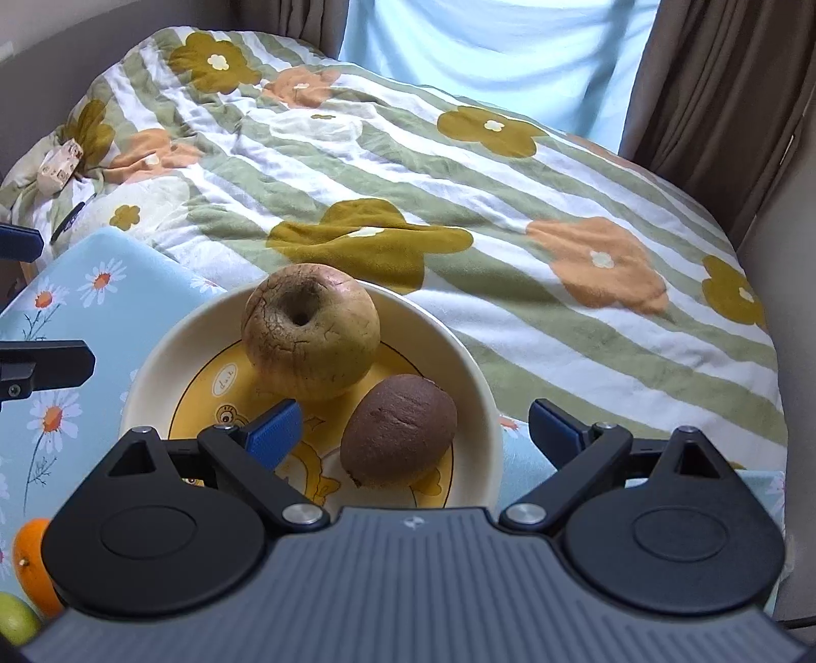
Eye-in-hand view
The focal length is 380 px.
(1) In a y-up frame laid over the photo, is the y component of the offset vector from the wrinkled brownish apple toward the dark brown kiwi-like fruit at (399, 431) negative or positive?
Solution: Negative.
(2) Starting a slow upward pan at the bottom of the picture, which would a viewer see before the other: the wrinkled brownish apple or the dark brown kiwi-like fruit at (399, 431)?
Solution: The dark brown kiwi-like fruit.
